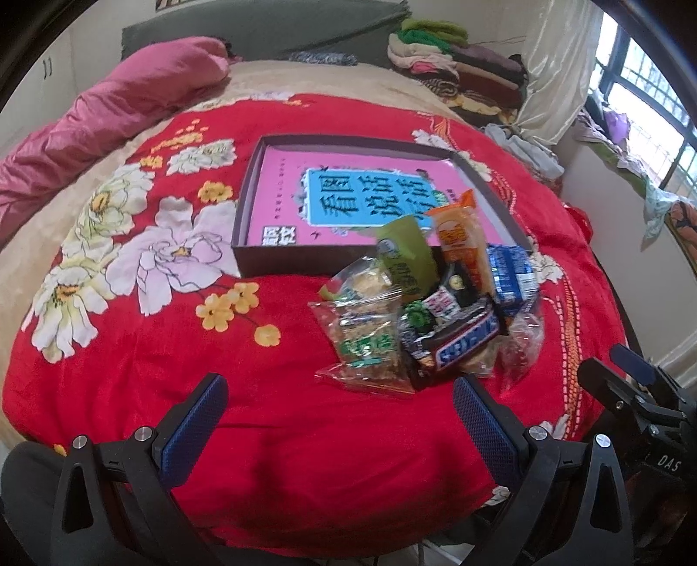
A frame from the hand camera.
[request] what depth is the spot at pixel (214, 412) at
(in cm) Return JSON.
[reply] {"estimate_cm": 9.1}
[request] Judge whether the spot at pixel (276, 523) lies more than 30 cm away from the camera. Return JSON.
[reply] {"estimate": false}
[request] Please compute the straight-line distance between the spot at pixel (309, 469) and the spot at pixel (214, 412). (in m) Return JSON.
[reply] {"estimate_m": 0.083}
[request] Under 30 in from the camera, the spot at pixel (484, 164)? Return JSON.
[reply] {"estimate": true}
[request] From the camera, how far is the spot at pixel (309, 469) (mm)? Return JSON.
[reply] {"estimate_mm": 140}
